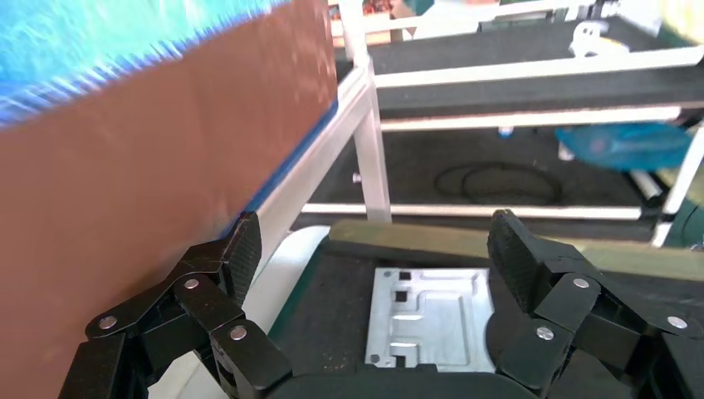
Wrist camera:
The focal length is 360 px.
Could you estimate how much farther the spot at pixel 500,315 is from the camera than the spot at pixel 604,343? Answer in a sentence. It's 24.7 centimeters deeper.
What's the depth to the spot at pixel 141,89? Tell me briefly. Around 10.1 centimeters.
How far are the spot at pixel 281,367 and the spot at pixel 604,343 from each other? Tell me briefly. Roughly 8.8 centimeters.
I want to know how far the spot at pixel 370,278 is from the camera. Tell me briefly. Looks like 40.7 centimeters.
Camera-wise, the spot at pixel 487,166 or the spot at pixel 95,320, which is closer? Tell me briefly. Looks like the spot at pixel 95,320.
